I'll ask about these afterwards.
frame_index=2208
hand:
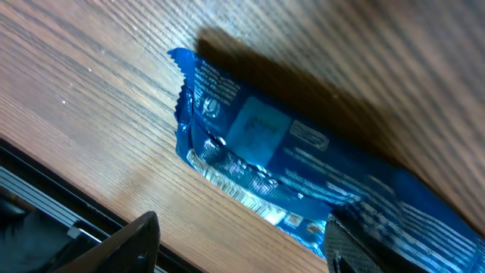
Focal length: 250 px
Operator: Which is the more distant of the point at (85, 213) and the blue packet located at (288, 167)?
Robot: the point at (85, 213)
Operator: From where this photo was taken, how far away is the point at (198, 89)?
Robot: 96 mm
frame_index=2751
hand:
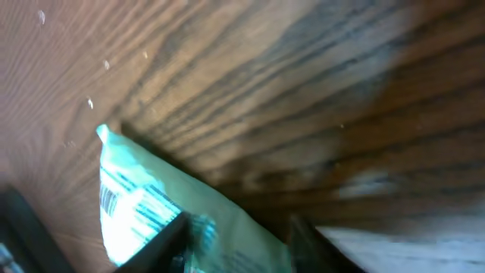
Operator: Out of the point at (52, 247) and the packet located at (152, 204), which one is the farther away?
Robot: the point at (52, 247)
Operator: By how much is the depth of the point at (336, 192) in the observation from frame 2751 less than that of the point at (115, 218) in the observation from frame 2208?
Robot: 185 mm
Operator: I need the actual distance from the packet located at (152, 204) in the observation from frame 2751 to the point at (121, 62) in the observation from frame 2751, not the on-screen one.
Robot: 69 mm
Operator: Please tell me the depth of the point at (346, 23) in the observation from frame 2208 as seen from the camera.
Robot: 79 mm
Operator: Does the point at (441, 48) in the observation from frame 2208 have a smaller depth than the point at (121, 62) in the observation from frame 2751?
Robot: yes
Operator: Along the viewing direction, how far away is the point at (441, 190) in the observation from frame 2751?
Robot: 69 mm
